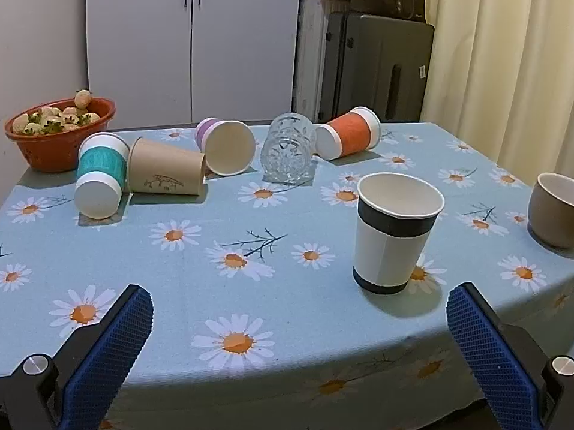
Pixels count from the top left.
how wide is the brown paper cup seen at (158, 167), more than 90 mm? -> Nope
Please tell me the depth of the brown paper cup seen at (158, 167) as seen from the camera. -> 40.8 cm
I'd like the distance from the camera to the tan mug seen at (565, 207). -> 35.8 cm
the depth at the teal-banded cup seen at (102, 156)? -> 38.4 cm
